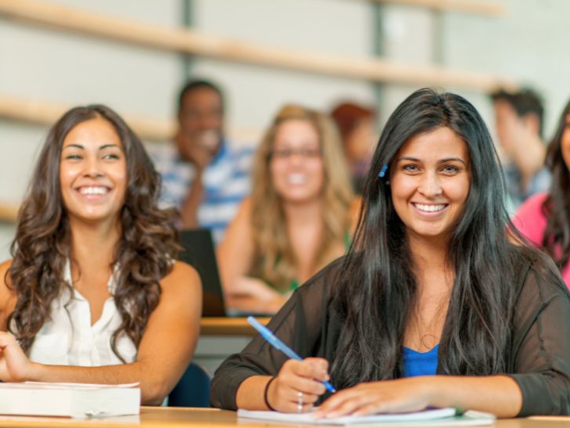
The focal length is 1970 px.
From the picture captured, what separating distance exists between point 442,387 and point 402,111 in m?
0.92

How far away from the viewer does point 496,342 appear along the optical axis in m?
3.61

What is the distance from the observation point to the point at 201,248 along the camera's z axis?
5531 mm

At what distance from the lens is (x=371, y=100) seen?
11.8 m

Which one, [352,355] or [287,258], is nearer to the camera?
[352,355]

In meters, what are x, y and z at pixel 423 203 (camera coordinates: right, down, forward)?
(0.27, -0.02, 3.80)

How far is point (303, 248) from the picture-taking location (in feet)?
24.3

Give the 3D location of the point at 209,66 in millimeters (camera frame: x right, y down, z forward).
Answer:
(-422, -822, 10946)

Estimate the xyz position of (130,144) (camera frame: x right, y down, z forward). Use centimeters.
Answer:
(-39, -18, 501)

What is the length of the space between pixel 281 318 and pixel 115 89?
647cm

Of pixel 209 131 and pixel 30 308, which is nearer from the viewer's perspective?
pixel 30 308

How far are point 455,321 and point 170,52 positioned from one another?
280 inches

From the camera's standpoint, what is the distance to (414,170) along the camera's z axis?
381 cm

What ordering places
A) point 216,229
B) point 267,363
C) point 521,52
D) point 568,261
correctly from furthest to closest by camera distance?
point 521,52, point 216,229, point 568,261, point 267,363

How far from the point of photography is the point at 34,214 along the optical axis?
4911 mm

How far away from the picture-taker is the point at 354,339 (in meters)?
3.84

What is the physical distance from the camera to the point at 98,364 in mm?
4589

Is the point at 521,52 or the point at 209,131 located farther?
the point at 521,52

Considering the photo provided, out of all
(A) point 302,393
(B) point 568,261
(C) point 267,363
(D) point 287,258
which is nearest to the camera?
(A) point 302,393

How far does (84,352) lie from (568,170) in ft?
6.70

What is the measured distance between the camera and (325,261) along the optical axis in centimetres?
730

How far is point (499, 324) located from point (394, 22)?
27.8 ft

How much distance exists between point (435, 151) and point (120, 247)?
54.0 inches
